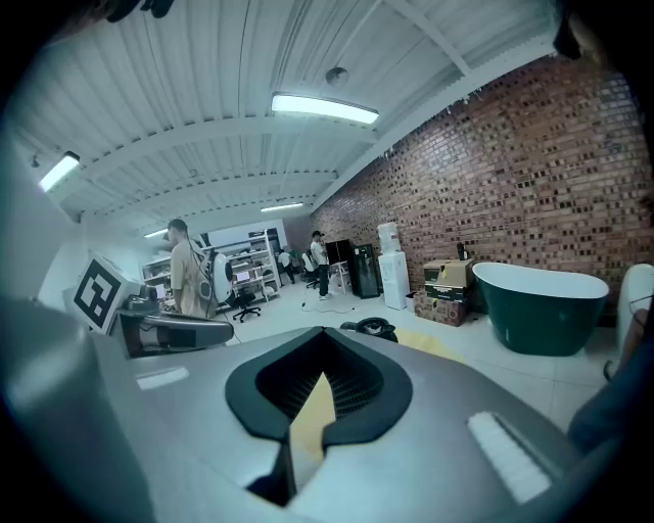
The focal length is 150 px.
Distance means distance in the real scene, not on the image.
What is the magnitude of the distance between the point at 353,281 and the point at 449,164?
2.596m

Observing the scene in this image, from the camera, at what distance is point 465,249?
1.446m

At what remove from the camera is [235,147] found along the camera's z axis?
1828 millimetres

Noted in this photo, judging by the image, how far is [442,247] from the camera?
1713 millimetres

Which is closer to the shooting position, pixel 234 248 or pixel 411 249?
pixel 411 249

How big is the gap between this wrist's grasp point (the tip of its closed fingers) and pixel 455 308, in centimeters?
192.7

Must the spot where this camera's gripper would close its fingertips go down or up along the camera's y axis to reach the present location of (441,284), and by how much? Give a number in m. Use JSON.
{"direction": "down", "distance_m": 0.239}

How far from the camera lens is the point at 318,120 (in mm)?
1718

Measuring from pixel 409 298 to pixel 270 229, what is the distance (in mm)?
4458

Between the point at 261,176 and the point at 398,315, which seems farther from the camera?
the point at 261,176

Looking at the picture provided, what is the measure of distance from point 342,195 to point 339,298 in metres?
2.350

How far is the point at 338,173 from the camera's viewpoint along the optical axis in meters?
3.418

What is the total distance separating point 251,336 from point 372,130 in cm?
398.8

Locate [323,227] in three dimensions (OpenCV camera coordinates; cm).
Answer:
(-10.5, -97.4, 476.9)

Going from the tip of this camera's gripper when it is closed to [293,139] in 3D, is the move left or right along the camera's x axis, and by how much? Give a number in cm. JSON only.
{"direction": "left", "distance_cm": 50.7}

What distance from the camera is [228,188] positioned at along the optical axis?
267.9cm

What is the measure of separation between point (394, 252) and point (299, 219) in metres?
3.797

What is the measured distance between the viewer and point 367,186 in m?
2.682

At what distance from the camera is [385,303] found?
235.4cm

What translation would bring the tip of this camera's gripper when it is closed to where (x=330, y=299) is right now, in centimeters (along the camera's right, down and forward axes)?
(8.9, 84.7, 317.1)

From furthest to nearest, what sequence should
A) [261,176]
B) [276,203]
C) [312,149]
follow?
1. [276,203]
2. [261,176]
3. [312,149]

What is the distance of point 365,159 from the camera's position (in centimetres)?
248.8

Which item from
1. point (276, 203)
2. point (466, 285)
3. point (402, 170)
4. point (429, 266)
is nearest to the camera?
point (466, 285)

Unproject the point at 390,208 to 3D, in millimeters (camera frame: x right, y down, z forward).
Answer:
(1042, -805, 2343)

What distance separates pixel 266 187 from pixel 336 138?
6.908ft

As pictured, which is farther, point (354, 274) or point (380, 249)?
point (354, 274)

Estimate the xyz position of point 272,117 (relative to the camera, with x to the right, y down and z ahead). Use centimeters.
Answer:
(-68.3, -176.5, 148.2)
